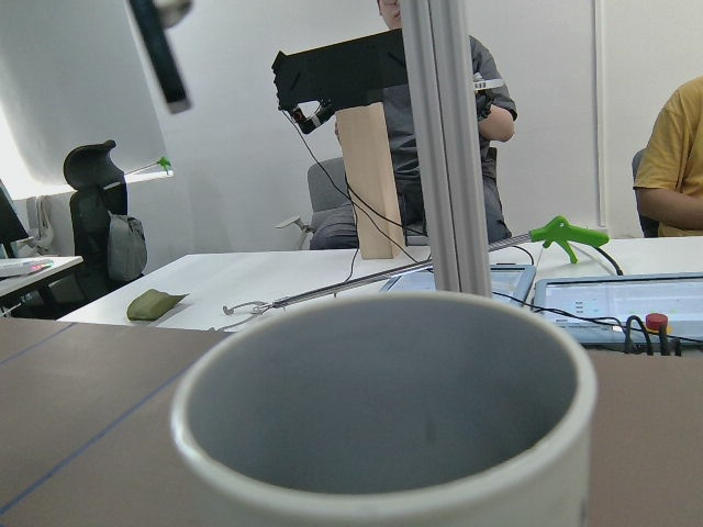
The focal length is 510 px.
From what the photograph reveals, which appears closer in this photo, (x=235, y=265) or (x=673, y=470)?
(x=673, y=470)

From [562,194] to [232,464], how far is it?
8.075ft

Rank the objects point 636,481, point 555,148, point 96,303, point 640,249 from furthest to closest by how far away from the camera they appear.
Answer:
point 555,148, point 96,303, point 640,249, point 636,481

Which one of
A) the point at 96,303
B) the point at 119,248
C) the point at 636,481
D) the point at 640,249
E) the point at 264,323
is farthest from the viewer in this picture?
the point at 119,248

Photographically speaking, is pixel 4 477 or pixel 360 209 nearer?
pixel 4 477

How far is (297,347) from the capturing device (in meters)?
0.133

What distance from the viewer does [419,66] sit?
0.526m

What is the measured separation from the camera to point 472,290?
0.597 metres

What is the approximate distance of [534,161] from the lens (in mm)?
2337

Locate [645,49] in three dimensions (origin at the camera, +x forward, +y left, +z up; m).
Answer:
(2.019, -1.167, 0.846)

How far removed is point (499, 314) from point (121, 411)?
656 millimetres

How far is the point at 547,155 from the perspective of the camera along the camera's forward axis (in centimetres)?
230.4

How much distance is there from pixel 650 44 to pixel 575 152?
49.1cm

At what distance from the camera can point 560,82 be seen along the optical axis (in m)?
2.178

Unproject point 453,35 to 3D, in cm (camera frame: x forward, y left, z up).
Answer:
(49.9, -9.8, 22.3)

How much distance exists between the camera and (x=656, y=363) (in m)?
0.544

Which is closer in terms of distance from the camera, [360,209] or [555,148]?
[360,209]

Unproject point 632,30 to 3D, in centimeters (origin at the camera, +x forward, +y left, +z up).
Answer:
(201.0, -110.9, 92.1)

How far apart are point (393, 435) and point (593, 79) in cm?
236.6

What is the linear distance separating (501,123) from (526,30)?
0.812 meters

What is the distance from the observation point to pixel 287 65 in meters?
1.272

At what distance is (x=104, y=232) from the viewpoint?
8.051 ft

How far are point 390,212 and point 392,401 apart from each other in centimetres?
121.0
